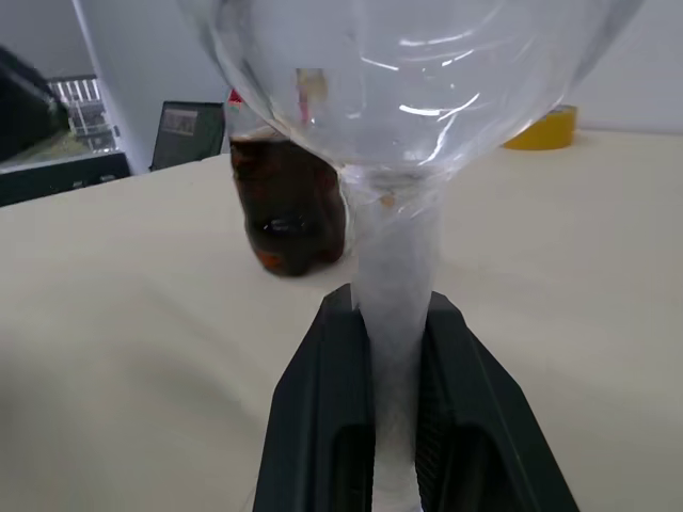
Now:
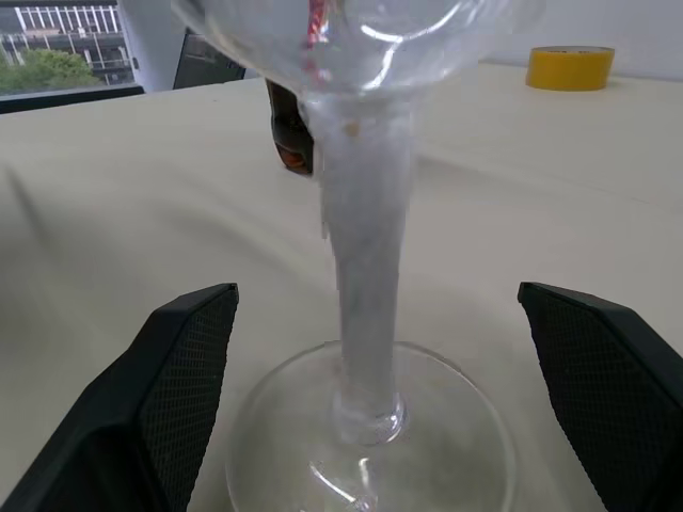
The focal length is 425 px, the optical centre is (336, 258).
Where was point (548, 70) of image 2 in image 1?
hidden
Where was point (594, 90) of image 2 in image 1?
[562, 147]
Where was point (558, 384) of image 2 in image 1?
on the gripper
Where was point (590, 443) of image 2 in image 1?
on the gripper
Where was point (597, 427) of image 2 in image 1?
on the gripper
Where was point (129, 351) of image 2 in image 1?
on the gripper
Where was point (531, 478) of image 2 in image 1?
out of view
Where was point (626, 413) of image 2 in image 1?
on the gripper
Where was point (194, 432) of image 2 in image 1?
on the gripper
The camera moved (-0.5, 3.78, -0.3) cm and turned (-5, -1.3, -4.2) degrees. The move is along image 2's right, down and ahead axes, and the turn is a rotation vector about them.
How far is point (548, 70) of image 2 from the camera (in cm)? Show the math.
Same point in image 1: hidden, so can't triangulate
Depth by eye: about 45.9 cm
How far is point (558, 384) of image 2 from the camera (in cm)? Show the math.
Same point in image 1: it moves with the camera, so can't triangulate
Depth by eye: about 8.4 cm
